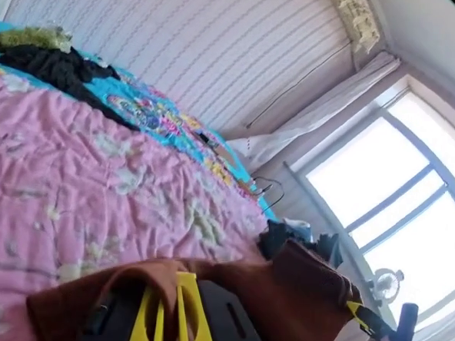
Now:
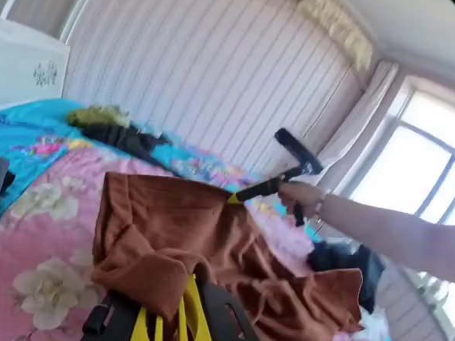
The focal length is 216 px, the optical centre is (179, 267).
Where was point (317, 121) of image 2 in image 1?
[295, 87]
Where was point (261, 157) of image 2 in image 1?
[224, 112]
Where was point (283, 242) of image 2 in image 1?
[234, 215]
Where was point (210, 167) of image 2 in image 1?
[160, 112]
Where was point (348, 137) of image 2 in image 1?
[325, 112]
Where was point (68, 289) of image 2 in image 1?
out of view
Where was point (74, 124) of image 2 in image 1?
out of view
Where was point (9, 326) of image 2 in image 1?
out of view
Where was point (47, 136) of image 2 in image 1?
out of view
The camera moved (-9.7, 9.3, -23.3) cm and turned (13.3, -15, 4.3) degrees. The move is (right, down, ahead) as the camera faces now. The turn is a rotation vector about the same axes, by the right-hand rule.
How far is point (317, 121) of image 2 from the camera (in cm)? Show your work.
Same point in image 1: (295, 87)
Lens distortion: too large to triangulate
Depth ≈ 203.9 cm
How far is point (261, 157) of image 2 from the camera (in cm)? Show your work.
Same point in image 1: (224, 112)
Lens distortion: too large to triangulate
Depth ≈ 242.4 cm
